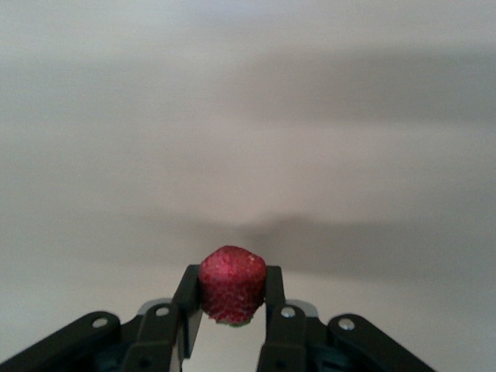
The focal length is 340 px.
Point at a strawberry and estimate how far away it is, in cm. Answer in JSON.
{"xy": [231, 273], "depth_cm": 12.9}
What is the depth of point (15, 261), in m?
0.23
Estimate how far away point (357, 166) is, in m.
0.17
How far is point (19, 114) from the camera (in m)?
0.19
